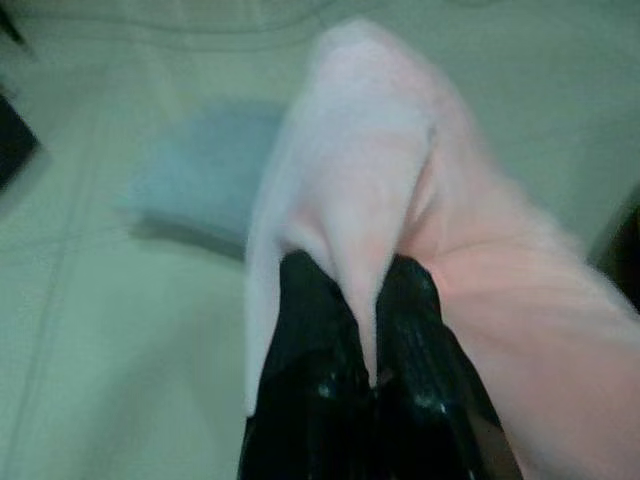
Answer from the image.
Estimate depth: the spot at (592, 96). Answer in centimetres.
Around 81.5 centimetres.
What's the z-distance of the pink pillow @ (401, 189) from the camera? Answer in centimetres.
Its depth is about 8.4 centimetres.
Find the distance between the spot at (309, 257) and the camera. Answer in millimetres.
Roughly 75 millimetres.
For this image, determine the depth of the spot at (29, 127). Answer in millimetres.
It's 862 millimetres away.
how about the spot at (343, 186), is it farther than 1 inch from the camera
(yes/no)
Yes.
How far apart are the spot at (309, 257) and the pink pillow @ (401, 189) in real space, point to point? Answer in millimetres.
It's about 25 millimetres.
